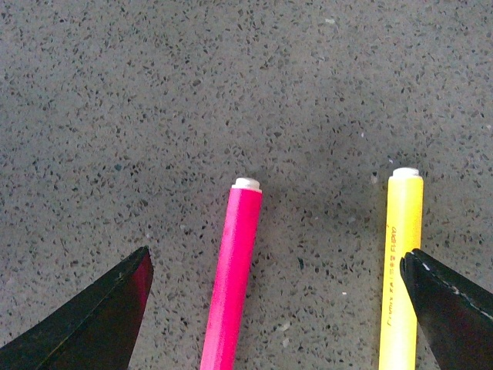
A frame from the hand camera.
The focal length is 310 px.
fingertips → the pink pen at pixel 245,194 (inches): 1.9
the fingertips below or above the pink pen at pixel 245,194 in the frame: below
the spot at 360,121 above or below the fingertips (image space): above
